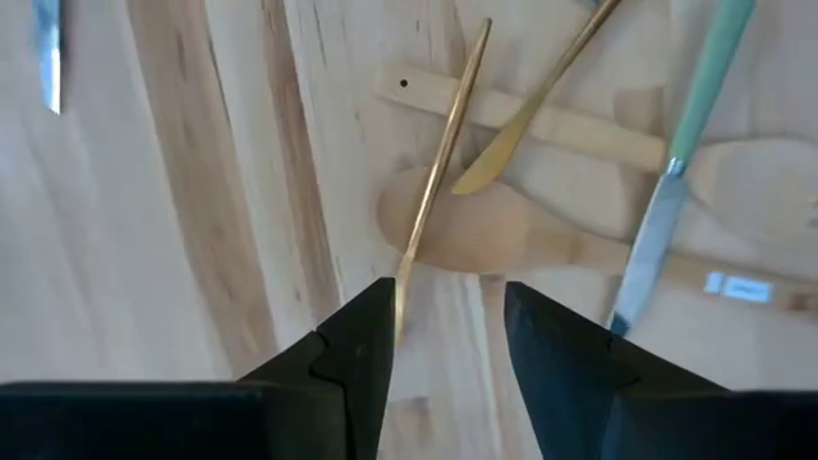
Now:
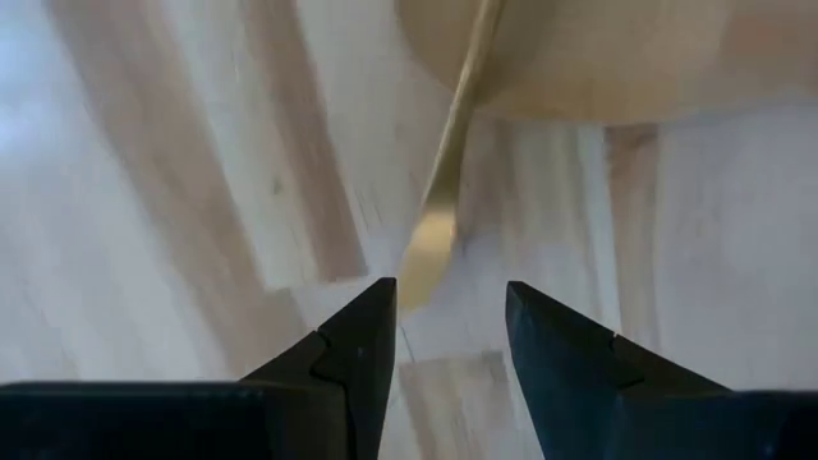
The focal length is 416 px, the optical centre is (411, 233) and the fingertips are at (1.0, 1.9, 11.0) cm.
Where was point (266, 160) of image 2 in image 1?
[292, 280]
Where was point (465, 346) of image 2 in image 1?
[403, 394]
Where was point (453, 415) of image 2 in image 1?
[395, 442]
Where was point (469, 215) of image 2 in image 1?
[410, 315]
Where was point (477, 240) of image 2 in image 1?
[413, 330]
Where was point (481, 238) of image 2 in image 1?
[416, 328]
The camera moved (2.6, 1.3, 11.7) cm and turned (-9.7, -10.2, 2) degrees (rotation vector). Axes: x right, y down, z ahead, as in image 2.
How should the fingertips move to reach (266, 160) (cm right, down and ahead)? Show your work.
In image 1: (292, 280)
Lens distortion: small
Without the rotation = (292, 280) rotated by (9.7, 10.2, -2) degrees = (370, 211)
Disparity in x = 370 - 266 = 104 px
Pixels from centre = 370 - 411 = -41 px
Depth = (focal length * move right - pixels from centre * move ahead) / disparity = (416 * 2.6 - (-41) * 11.7) / 104 = (1081.6 - (-479.7)) / 104 = 1561.3 / 104 = 15.0 cm
Right of the camera = (x - centre x) * depth / focal length = (266 - 411) * 15.0 / 416 = -5.2 cm
Down from the camera = (y - centre y) * depth / focal length = (160 - 233) * 15.0 / 416 = -2.6 cm
From the fingertips = (right, down, depth) - fingertips = (-5.2, -2.6, 15.0) - (1.0, 1.9, 11.0) = (-6.2, -4.5, 4.0) cm
Between the fingers? no
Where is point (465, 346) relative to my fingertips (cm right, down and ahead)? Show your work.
In image 1: (403, 394)
Lens distortion: small
Without the rotation = (403, 394) rotated by (9.7, 10.2, -2) degrees = (481, 318)
Disparity in y = 318 - 346 = -28 px
Pixels from centre = 318 - 233 = 85 px
Depth = (focal length * move down - pixels from centre * move ahead) / disparity = (416 * 1.3 - 85 * 11.7) / (-28) = (540.8 - 994.5) / (-28) = -453.7 / (-28) = 16.2 cm
Right of the camera = (x - centre x) * depth / focal length = (465 - 411) * 16.2 / 416 = 2.1 cm
Down from the camera = (y - centre y) * depth / focal length = (346 - 233) * 16.2 / 416 = 4.4 cm
From the fingertips = (right, down, depth) - fingertips = (2.1, 4.4, 16.2) - (1.0, 1.9, 11.0) = (1.1, 2.5, 5.2) cm
Between the fingers? no
